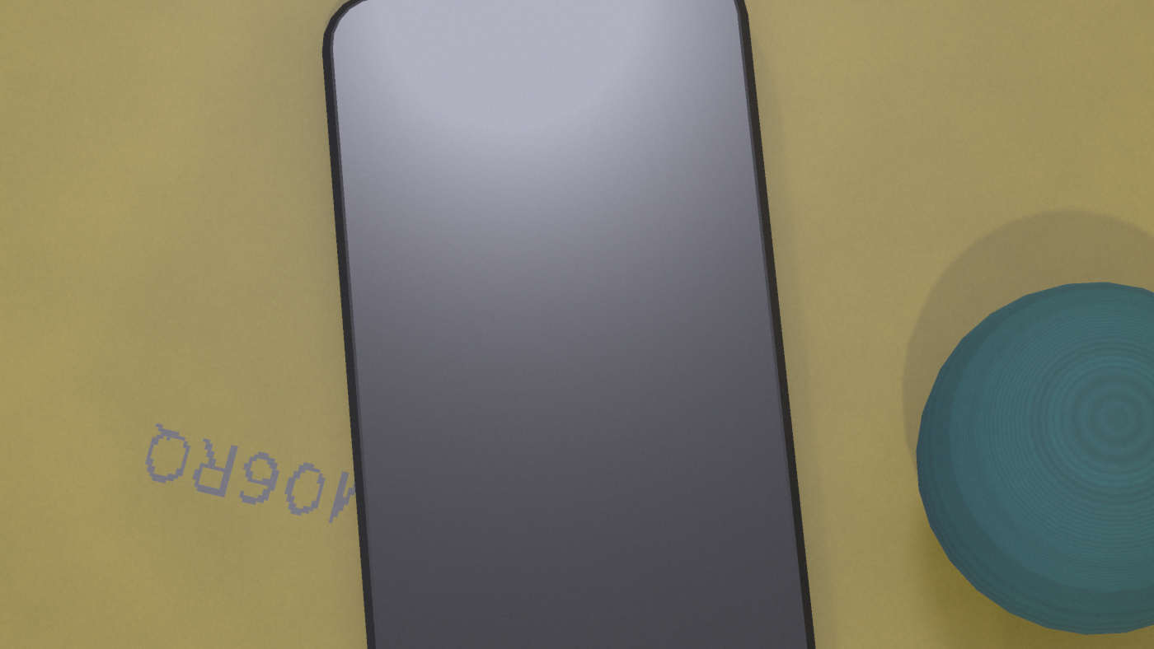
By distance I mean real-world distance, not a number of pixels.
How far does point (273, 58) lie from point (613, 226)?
0.07m

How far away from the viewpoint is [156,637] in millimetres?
620

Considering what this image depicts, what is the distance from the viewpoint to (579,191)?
63.0 centimetres

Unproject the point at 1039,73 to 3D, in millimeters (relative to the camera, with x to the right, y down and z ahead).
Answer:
(80, -44, 643)

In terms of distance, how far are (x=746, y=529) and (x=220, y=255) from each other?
10.3 cm

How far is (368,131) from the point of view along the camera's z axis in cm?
63.3

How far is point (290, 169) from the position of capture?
2.099 feet

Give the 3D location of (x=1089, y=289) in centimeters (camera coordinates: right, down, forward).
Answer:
(8.1, -0.6, 58.9)

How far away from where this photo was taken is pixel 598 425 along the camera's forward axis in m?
0.62

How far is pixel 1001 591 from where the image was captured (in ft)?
1.92

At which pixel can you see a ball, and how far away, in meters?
[1049, 458], 0.570 meters

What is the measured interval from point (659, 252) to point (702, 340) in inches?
0.67

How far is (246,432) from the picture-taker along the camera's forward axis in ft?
2.06

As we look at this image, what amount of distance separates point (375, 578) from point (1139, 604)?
12.6 cm

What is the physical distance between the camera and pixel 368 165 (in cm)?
63.1
